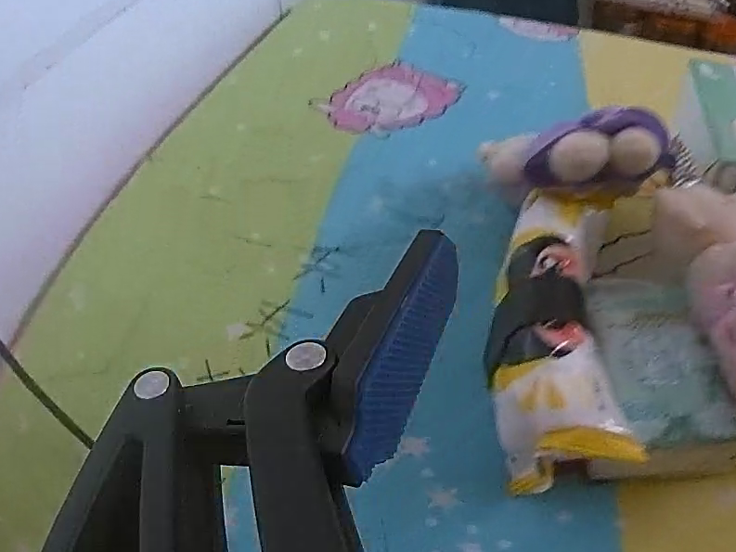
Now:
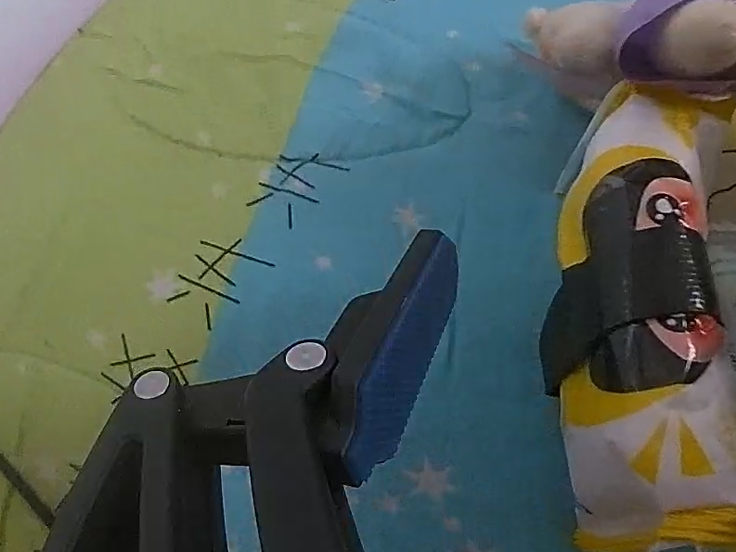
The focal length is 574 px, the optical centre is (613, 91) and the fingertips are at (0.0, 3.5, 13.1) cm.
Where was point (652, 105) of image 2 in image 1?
[552, 202]
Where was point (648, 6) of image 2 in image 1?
[546, 137]
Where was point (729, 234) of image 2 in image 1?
[612, 284]
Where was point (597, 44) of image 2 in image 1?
[513, 165]
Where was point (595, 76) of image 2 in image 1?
[518, 187]
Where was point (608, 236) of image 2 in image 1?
[518, 281]
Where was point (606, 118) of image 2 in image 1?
[524, 212]
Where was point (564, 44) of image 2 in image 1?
[496, 167]
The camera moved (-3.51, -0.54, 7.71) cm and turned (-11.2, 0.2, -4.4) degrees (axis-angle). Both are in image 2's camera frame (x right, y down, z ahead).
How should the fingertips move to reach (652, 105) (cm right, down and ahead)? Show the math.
Match in image 1: (552, 202)
Lens distortion: small
With the camera's turn undone = (552, 202) rotated by (11.2, -0.2, 4.4) degrees = (547, 84)
Parallax in x = 547 - 652 = -105 px
Pixels from centre = 547 - 613 = -66 px
Depth = (focal length × move right - pixels from centre × move ahead) / parallax = (574 × (-3.51) - (-66) × 7.71) / (-105) = (-2014.74 - (-508.86)) / (-105) = -1505.88 / (-105) = 14.3 cm
Right of the camera = (x - centre x) × depth / focal length = (652 - 613) × 14.3 / 574 = 1.0 cm
Down from the camera = (y - centre y) × depth / focal length = (105 - 91) × 14.3 / 574 = 0.3 cm
From the fingertips = (right, down, depth) - fingertips = (1.0, 0.3, 14.3) - (0.0, 3.5, 13.1) = (1.0, -3.2, 1.2) cm
Between the fingers? no
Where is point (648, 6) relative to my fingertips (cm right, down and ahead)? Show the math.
Match in image 1: (546, 137)
Lens distortion: small
With the camera's turn undone = (546, 137) rotated by (11.2, -0.2, 4.4) degrees = (545, 19)
Parallax in x = 545 - 648 = -103 px
Pixels from centre = 545 - 613 = -68 px
Depth = (focal length × move right - pixels from centre × move ahead) / parallax = (574 × (-3.51) - (-68) × 7.71) / (-103) = (-2014.74 - (-524.28)) / (-103) = -1490.46 / (-103) = 14.5 cm
Right of the camera = (x - centre x) × depth / focal length = (648 - 613) × 14.5 / 574 = 0.9 cm
Down from the camera = (y - centre y) × depth / focal length = (6 - 91) × 14.5 / 574 = -2.1 cm
From the fingertips = (right, down, depth) - fingertips = (0.9, -2.1, 14.5) - (0.0, 3.5, 13.1) = (0.9, -5.6, 1.4) cm
Between the fingers? no
